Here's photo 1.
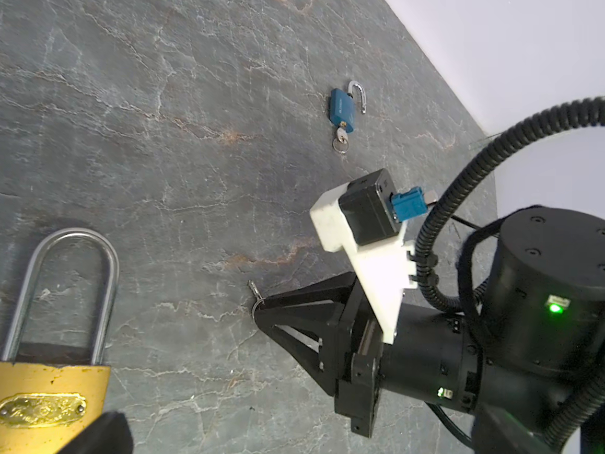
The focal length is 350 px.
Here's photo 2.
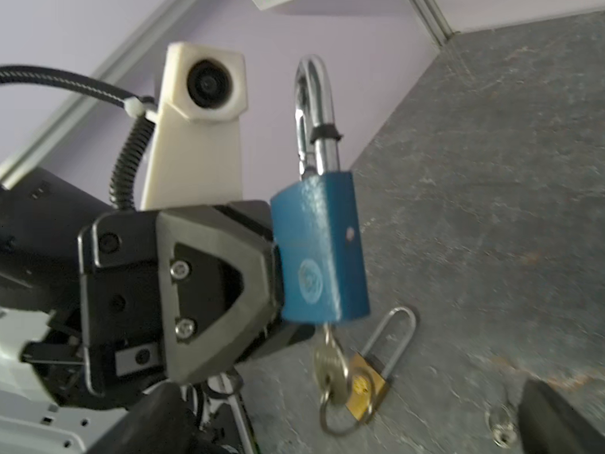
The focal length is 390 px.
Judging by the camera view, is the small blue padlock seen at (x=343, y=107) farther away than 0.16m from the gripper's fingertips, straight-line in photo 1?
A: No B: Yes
B: Yes
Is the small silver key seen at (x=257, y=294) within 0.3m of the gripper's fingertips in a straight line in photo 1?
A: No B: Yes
B: Yes
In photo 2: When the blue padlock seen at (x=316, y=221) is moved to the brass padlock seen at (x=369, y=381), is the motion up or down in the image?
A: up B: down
B: down
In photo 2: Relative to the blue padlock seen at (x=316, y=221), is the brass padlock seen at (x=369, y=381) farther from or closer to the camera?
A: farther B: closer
A: farther
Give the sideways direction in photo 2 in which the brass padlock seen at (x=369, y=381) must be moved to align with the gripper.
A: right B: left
B: left
